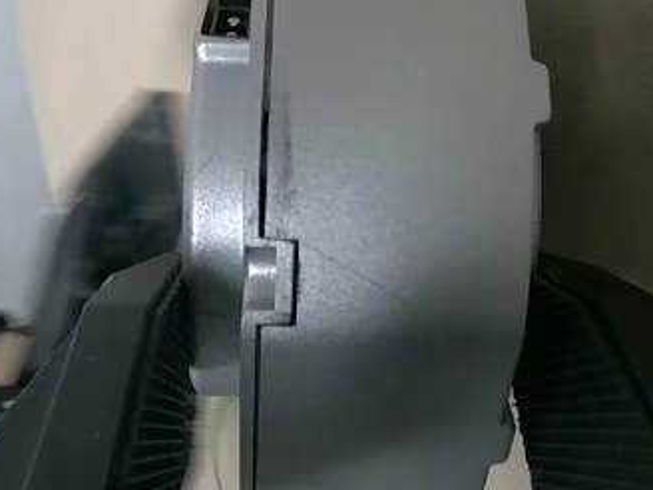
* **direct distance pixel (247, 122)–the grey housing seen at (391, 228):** 0.02 m
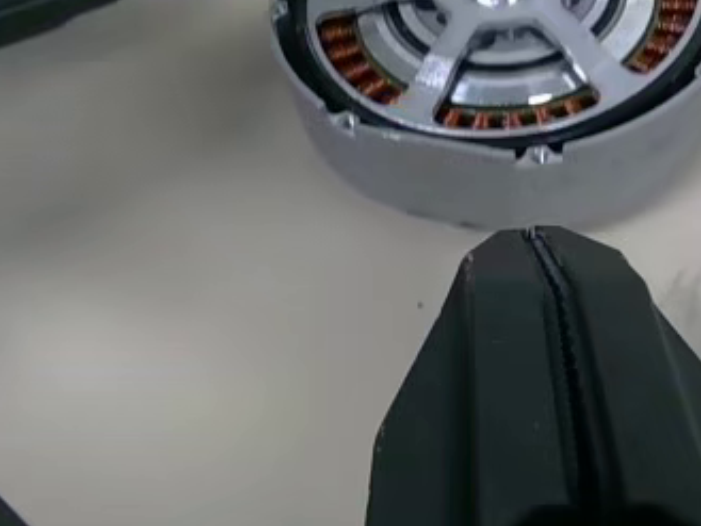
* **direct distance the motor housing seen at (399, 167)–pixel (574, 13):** 0.05 m
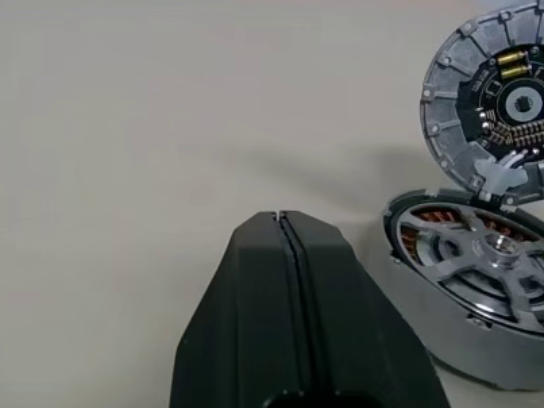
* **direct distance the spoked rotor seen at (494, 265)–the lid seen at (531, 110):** 0.07 m
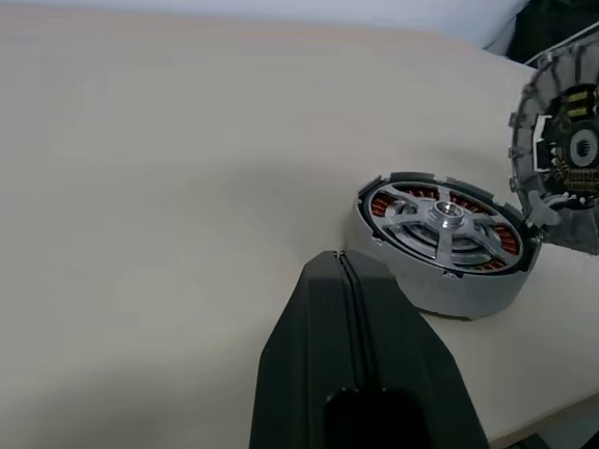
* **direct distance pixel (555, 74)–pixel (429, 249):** 0.09 m
